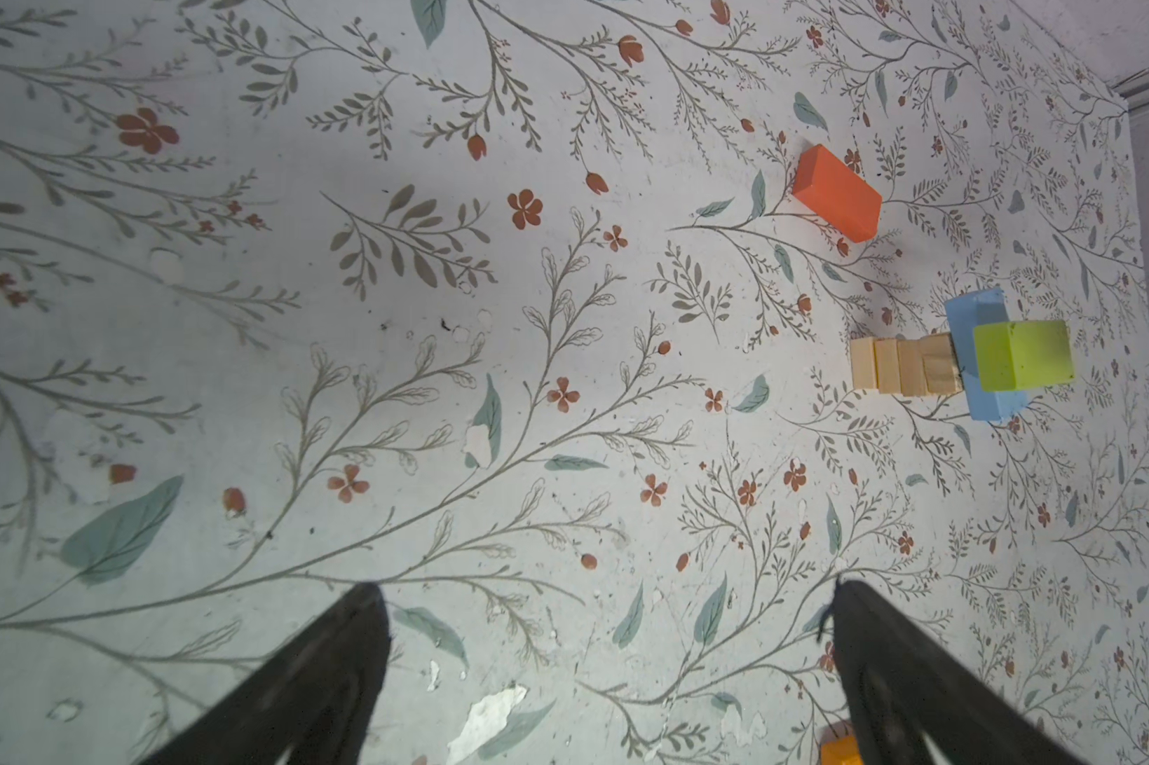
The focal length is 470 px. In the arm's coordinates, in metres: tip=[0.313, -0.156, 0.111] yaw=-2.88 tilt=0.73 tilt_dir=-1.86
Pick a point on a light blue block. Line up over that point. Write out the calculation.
Light blue block: at (980, 307)
Where the gripper would land: (496, 511)
Offset right in the image ≈ 0.223 m
Offset up in the image ≈ 0.084 m
Image right, in the arm's axes = (cos(yaw), sin(yaw)) = (cos(-2.88), sin(-2.88)) = (-0.966, -0.259)
Image up, in the arm's axes = (-sin(yaw), cos(yaw)) = (0.259, -0.966)
Move = offset right × image right + offset up × image up = 0.223 × (-0.966, -0.259) + 0.084 × (0.259, -0.966) = (-0.194, -0.139) m
Target = tip + move = (0.313, -0.156) + (-0.194, -0.139) = (0.119, -0.295) m
Length of the move = √((-0.194)² + (-0.139)²) = 0.239 m
Lined up before moving (within 0.02 m)? 0.239 ≥ 0.02, so no
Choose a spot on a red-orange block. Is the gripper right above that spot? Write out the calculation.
Red-orange block: at (831, 188)
Where the gripper would land: (496, 511)
Offset right in the image ≈ 0.192 m
Offset up in the image ≈ 0.161 m
Image right, in the arm's axes = (cos(yaw), sin(yaw)) = (cos(-2.88), sin(-2.88)) = (-0.966, -0.259)
Image up, in the arm's axes = (-sin(yaw), cos(yaw)) = (0.259, -0.966)
Move = offset right × image right + offset up × image up = 0.192 × (-0.966, -0.259) + 0.161 × (0.259, -0.966) = (-0.144, -0.205) m
Target = tip + move = (0.313, -0.156) + (-0.144, -0.205) = (0.169, -0.361) m
Length of the move = √((-0.144)² + (-0.205)²) = 0.251 m
Lined up (within 0.02 m)? 0.251 ≥ 0.02, so no
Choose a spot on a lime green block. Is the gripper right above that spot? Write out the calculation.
Lime green block: at (1022, 352)
Where the gripper would land: (496, 511)
Offset right in the image ≈ 0.222 m
Offset up in the image ≈ 0.062 m
Image right, in the arm's axes = (cos(yaw), sin(yaw)) = (cos(-2.88), sin(-2.88)) = (-0.966, -0.259)
Image up, in the arm's axes = (-sin(yaw), cos(yaw)) = (0.259, -0.966)
Move = offset right × image right + offset up × image up = 0.222 × (-0.966, -0.259) + 0.062 × (0.259, -0.966) = (-0.198, -0.117) m
Target = tip + move = (0.313, -0.156) + (-0.198, -0.117) = (0.115, -0.273) m
Length of the move = √((-0.198)² + (-0.117)²) = 0.230 m
Lined up (within 0.02 m)? 0.230 ≥ 0.02, so no
